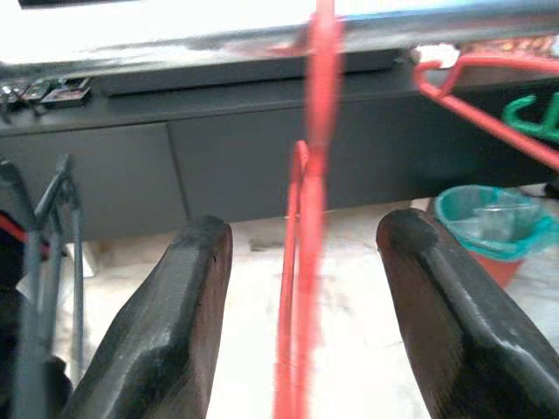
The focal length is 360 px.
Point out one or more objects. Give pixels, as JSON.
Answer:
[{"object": "red hanger", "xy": [315, 217]}]

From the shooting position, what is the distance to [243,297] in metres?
1.031

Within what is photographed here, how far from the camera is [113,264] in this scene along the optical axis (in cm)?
112.1

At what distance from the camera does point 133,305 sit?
6.2cm

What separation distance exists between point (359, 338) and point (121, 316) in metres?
0.950

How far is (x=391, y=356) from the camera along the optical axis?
0.880 meters

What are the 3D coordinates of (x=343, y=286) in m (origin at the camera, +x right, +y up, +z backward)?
(0.184, -0.239, -1.049)

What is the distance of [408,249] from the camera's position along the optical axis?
0.079 metres

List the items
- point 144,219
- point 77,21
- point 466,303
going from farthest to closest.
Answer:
1. point 144,219
2. point 77,21
3. point 466,303

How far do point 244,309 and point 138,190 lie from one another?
16.98 inches

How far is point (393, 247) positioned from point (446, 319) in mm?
27

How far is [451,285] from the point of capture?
6.5 cm

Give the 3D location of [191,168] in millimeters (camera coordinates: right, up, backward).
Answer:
(-218, 92, -863)

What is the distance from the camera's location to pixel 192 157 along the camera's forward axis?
2.784ft

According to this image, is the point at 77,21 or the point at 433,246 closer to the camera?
the point at 433,246

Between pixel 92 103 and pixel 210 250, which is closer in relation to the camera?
pixel 210 250

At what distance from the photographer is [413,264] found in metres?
0.076

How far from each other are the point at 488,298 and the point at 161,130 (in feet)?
2.696
